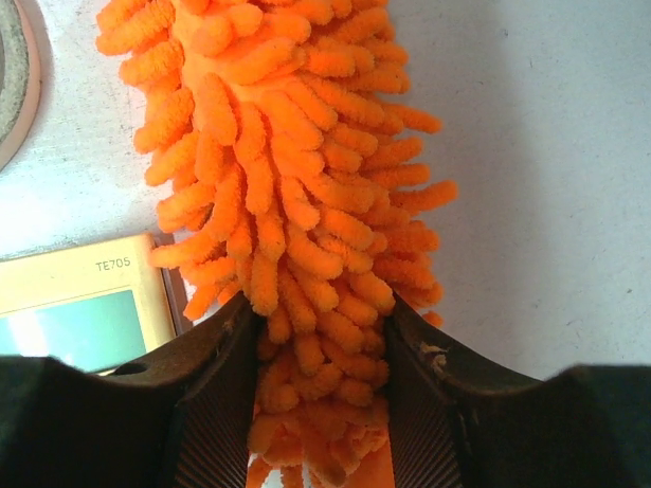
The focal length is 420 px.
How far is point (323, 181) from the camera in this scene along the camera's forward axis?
0.115 metres

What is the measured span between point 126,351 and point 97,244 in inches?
1.36

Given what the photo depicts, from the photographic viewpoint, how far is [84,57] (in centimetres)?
13.9

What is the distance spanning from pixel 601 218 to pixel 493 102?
7.8 cm

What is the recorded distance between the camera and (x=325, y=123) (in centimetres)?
11.7

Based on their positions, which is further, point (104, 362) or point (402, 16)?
point (402, 16)

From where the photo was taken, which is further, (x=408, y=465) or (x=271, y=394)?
(x=271, y=394)

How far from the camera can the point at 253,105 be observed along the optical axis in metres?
0.117

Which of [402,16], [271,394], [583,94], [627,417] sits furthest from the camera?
[583,94]

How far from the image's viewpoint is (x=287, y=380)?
116 millimetres

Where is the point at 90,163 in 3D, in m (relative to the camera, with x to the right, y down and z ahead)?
(-0.079, -0.027, 0.140)

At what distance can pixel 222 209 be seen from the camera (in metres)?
0.115

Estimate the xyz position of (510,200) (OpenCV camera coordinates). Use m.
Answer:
(0.081, -0.019, 0.183)

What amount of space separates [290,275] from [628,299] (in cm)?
17.8

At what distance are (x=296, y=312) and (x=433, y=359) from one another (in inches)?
1.69

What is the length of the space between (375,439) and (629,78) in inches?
8.09

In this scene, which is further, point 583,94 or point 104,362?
point 583,94

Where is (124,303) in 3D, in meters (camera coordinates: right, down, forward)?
(-0.062, 0.018, 0.130)

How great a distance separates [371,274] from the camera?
12.0 cm

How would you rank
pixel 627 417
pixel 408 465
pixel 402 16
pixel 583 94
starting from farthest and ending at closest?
pixel 583 94 > pixel 402 16 > pixel 408 465 > pixel 627 417

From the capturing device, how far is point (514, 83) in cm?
18.3

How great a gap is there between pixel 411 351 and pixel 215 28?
9.4 centimetres

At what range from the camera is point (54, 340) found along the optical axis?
125 millimetres
